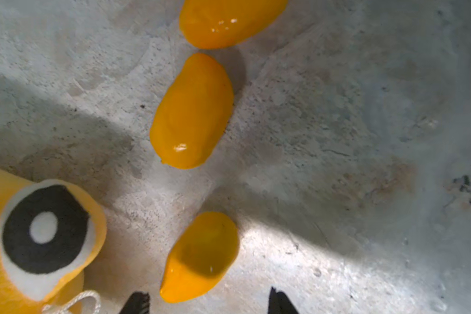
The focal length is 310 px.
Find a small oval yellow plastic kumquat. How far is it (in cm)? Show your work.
Position in the image: (204, 252)
Edges: (169, 302), (228, 217)
Apparent size = √((228 − 169)² + (302 − 217)²) = 103 px
Physical size ≈ 3.9 cm
Depth = focal length × physical size ÷ apparent size = 310 × 3.9 ÷ 103 = 11.7 cm
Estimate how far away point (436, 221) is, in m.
0.101
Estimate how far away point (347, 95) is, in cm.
10.3
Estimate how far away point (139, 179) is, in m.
0.139
